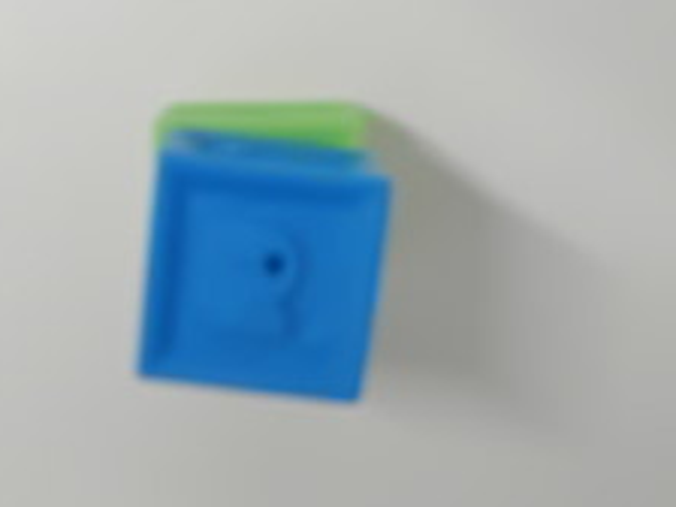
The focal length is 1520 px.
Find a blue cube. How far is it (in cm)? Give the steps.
Location: (264, 255)
Edge pixels: (151, 251), (378, 279)
Size in the image = √((378 − 151)² + (279 − 251)²) = 229 px
Actual size ≈ 5.2 cm
Distance = focal length × actual size / size in the image = 1520 × 5.2 / 229 = 34.5 cm
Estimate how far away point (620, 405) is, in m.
0.46
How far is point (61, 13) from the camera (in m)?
0.43
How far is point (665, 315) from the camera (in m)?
0.46
